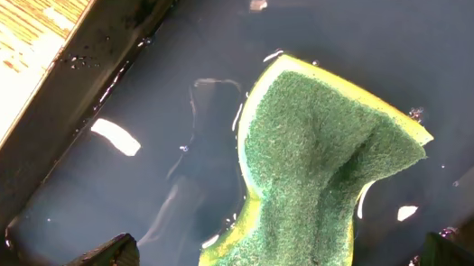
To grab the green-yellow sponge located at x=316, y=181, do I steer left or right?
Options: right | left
right
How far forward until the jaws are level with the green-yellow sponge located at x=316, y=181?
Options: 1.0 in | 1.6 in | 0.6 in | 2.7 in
1.0 in
